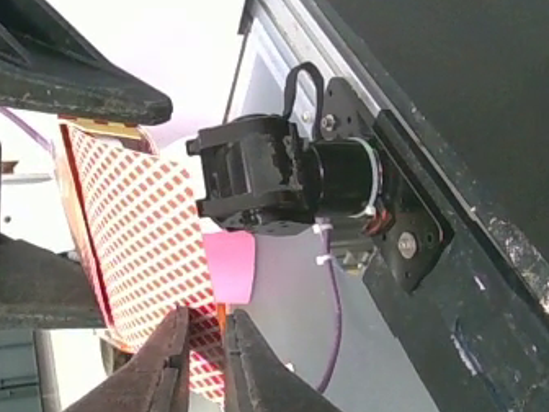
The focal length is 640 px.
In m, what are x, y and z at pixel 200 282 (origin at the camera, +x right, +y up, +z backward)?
(-0.017, -0.017, -0.142)

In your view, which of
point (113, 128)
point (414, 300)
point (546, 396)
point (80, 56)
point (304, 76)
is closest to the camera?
point (113, 128)

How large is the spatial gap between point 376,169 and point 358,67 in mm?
98

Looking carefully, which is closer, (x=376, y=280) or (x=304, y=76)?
(x=376, y=280)

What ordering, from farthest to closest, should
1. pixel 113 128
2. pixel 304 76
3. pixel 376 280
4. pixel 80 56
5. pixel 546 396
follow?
1. pixel 304 76
2. pixel 376 280
3. pixel 546 396
4. pixel 80 56
5. pixel 113 128

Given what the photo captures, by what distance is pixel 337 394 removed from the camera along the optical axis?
0.62 metres

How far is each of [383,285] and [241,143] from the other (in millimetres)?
176

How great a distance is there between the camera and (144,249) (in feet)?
0.52

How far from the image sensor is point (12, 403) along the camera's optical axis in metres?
2.31

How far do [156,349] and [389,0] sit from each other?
1.486 feet

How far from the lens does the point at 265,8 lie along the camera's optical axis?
72.2 cm

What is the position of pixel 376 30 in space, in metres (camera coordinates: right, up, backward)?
(0.081, 0.140, -0.529)

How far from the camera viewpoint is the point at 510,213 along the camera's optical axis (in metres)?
0.41

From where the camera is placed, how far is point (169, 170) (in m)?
0.14

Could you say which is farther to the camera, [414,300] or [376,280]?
[376,280]

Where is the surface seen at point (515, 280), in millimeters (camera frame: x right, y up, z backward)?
(149, -47, -410)

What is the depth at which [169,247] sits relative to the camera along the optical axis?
14.9cm

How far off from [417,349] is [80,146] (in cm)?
38.4

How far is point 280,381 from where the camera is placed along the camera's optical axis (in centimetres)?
9.7

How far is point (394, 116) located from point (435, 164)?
0.06 metres

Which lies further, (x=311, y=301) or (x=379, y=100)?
(x=311, y=301)

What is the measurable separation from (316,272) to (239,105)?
0.885 ft

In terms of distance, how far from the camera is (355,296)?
22.70 inches
